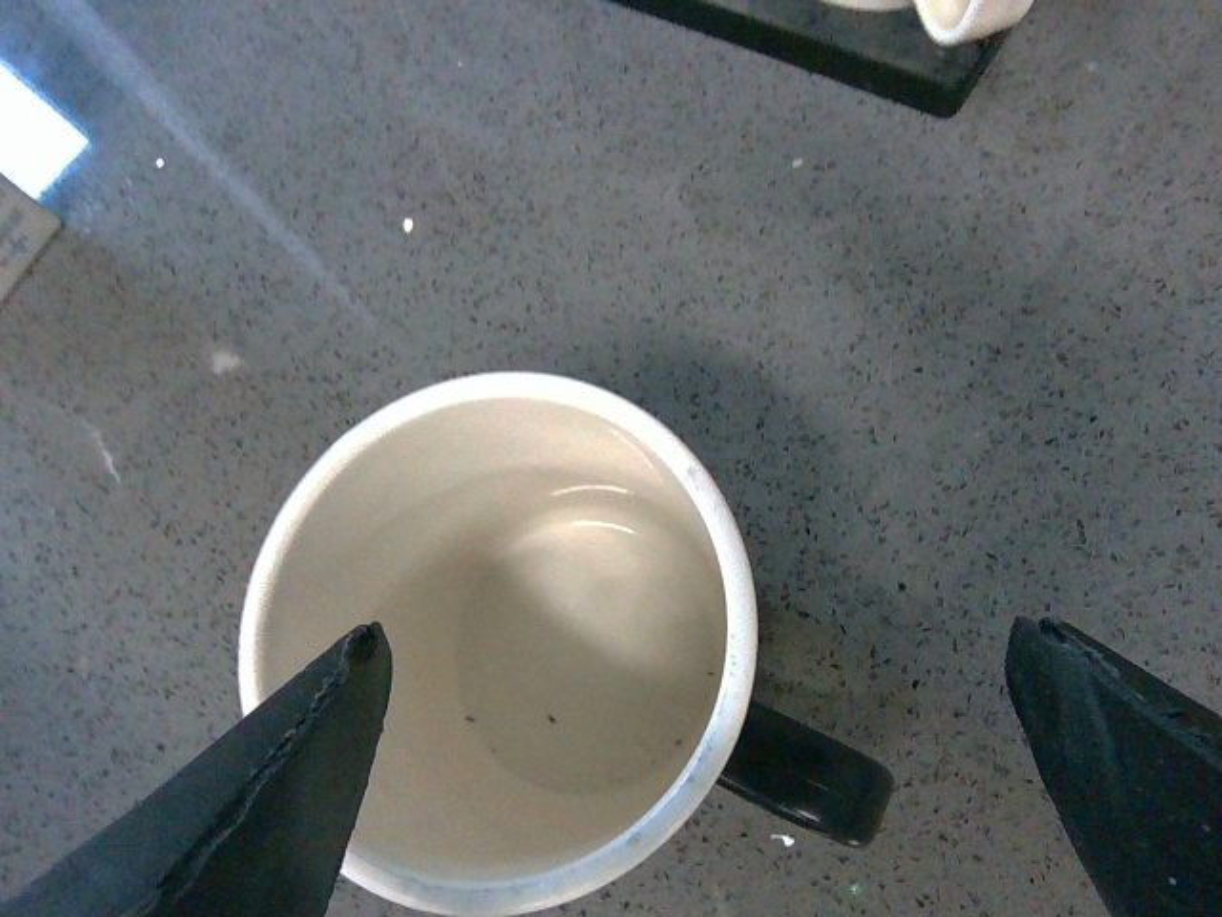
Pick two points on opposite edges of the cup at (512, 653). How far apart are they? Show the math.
True size ≈ 9.5 cm
Endpoints: (371, 415), (638, 863)
Apparent size = √((638 - 371)² + (863 - 415)²) = 522 px
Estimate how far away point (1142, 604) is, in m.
0.204
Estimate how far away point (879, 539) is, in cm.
22.1
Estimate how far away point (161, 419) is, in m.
0.274
